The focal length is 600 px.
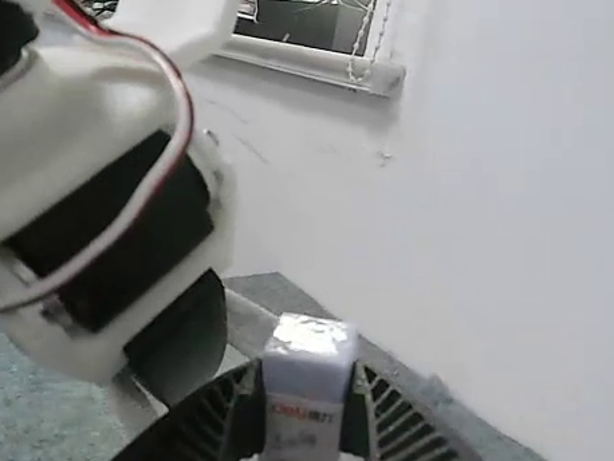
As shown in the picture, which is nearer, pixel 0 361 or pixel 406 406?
pixel 406 406

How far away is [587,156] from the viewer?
43.2 cm

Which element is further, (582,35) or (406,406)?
(582,35)

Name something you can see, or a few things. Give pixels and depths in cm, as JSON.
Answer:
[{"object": "small white eraser", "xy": [302, 396], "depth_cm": 12.3}]

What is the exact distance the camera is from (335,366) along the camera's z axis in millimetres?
121

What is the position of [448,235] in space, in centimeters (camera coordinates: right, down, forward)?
(12.3, 0.4, 52.1)

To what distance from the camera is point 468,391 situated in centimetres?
50.3

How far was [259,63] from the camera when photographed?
67.5 cm

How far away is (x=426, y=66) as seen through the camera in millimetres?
540

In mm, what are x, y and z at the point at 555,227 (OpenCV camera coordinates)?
(188, -3, 450)

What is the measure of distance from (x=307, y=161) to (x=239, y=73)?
0.17m

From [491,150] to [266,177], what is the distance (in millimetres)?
297

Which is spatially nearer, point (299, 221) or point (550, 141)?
point (550, 141)

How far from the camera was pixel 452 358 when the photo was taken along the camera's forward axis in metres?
0.52

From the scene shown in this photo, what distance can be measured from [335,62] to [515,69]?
17.8 centimetres

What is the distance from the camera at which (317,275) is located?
64.6 centimetres

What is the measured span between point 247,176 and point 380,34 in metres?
0.24

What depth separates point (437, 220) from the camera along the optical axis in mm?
530
